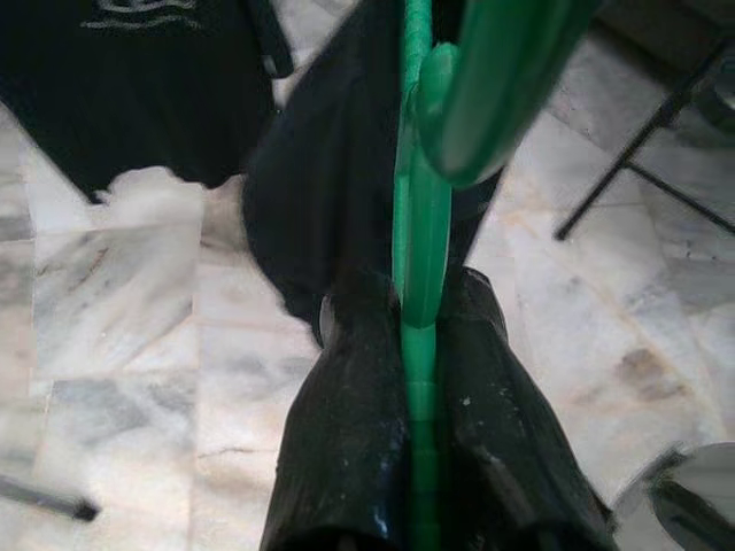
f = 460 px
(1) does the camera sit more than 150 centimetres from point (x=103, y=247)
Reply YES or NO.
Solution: NO
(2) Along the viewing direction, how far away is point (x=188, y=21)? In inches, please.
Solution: 21 inches
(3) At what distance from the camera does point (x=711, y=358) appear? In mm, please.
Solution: 836 millimetres
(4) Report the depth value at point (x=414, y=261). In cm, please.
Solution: 7 centimetres
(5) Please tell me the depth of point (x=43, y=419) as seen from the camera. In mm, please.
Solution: 789 millimetres
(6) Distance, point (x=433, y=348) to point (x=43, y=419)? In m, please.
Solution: 0.95 metres
